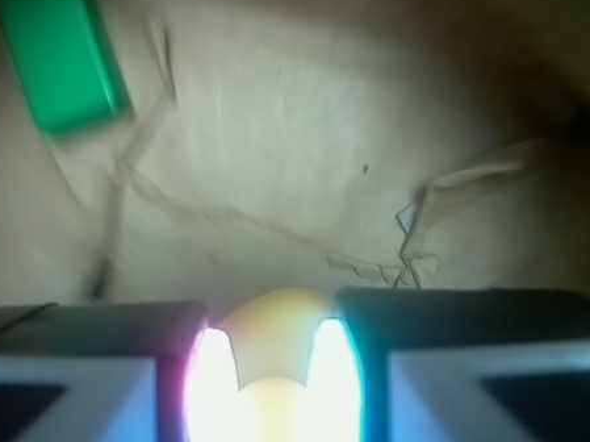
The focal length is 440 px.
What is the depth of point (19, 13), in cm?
14.0
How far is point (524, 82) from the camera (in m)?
0.148
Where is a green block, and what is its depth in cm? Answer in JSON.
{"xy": [53, 25], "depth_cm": 14.0}
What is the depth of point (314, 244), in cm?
15.5
